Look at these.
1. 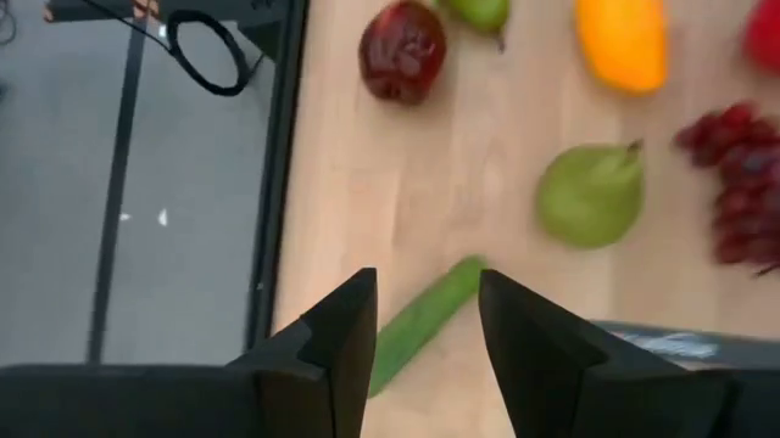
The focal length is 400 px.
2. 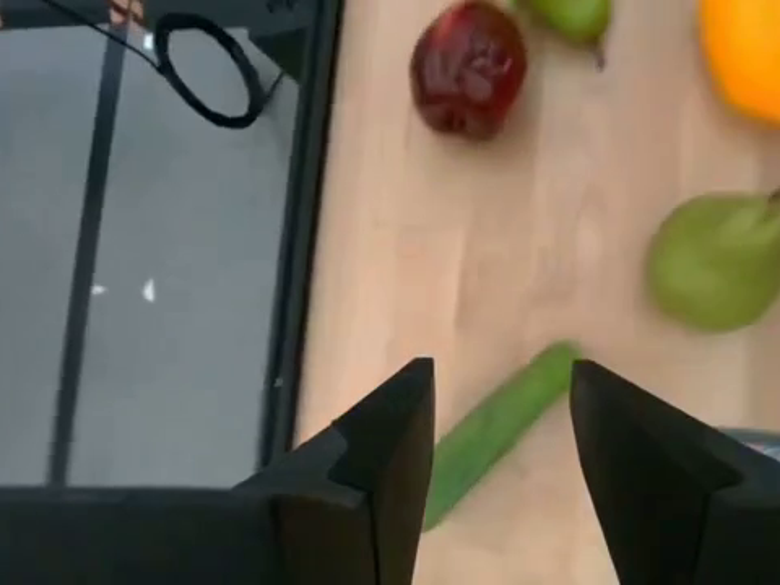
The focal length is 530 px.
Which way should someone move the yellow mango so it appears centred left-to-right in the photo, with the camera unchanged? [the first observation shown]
Left
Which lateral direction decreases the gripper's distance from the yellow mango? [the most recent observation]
Right
